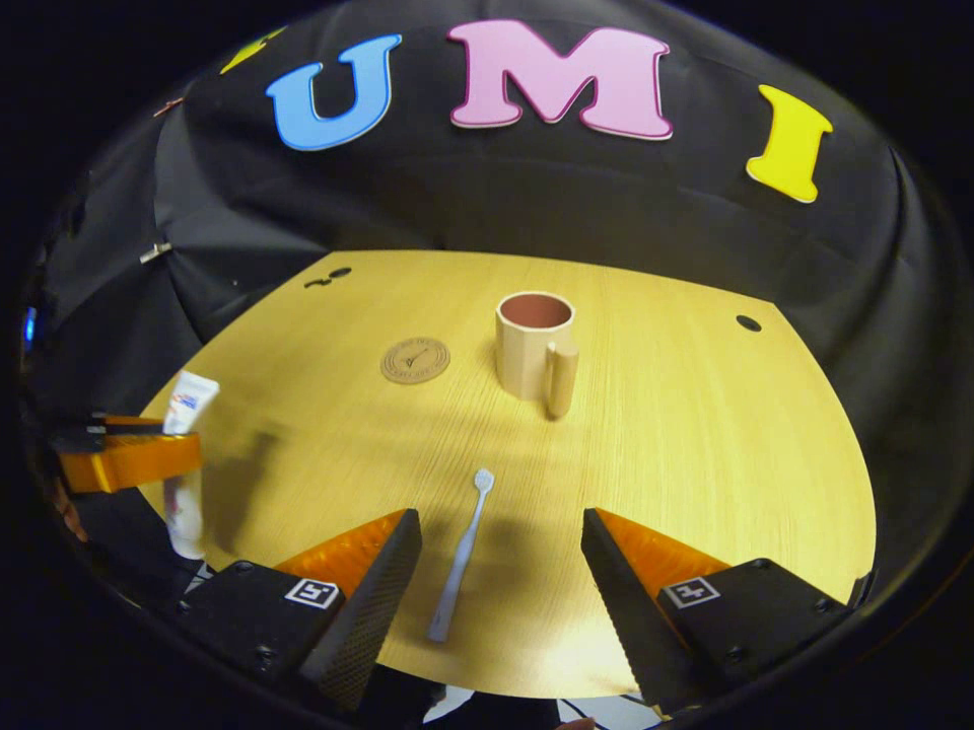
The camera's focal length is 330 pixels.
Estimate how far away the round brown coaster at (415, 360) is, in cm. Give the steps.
Actual size ≈ 9.2 cm
Opposite edges: (381, 372), (448, 350)
Size in pixels = √((448 − 381)² + (372 − 350)²) = 71 px
Distance = focal length × actual size ÷ size in pixels = 330 × 9.2 ÷ 71 = 42.8 cm
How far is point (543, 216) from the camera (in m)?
0.534
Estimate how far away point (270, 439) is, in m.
0.312
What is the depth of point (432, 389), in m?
0.365
